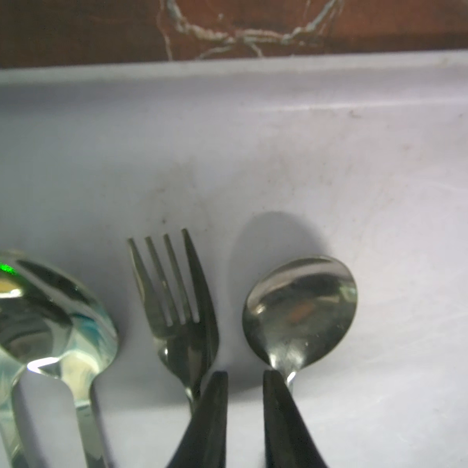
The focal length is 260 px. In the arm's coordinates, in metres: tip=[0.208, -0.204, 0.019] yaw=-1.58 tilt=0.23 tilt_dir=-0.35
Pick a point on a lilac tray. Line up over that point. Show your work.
Lilac tray: pixel (397, 162)
Where the gripper would land: (243, 371)
Error right in the picture ≈ 0.049 m
Error up in the picture ≈ 0.071 m
Picture right, in the arm's axes = (cos(yaw), sin(yaw)) = (cos(-1.58), sin(-1.58)) = (-0.009, -1.000)
Picture up, in the arm's axes = (-sin(yaw), cos(yaw)) = (1.000, -0.009)
Move = error right · picture right + error up · picture up = 0.049 · (-0.009, -1.000) + 0.071 · (1.000, -0.009) = (0.071, -0.050) m
Target = tip + move = (0.208, -0.204) + (0.071, -0.050) = (0.279, -0.254) m
Length of the move = √(0.071² + (-0.050)²) = 0.087 m
Lined up before moving (within 0.02 m)? 0.087 ≥ 0.02, so no
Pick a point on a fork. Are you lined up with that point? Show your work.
Fork: pixel (185, 342)
Where the gripper would land: (243, 371)
Error right in the picture ≈ -0.020 m
Error up in the picture ≈ 0.015 m
Picture right, in the arm's axes = (cos(yaw), sin(yaw)) = (cos(-1.58), sin(-1.58)) = (-0.009, -1.000)
Picture up, in the arm's axes = (-sin(yaw), cos(yaw)) = (1.000, -0.009)
Move = error right · picture right + error up · picture up = -0.020 · (-0.009, -1.000) + 0.015 · (1.000, -0.009) = (0.015, 0.020) m
Target = tip + move = (0.208, -0.204) + (0.015, 0.020) = (0.223, -0.184) m
Length of the move = √(0.015² + 0.020²) = 0.025 m
Lined up (within 0.02 m)? 0.025 ≥ 0.02, so no
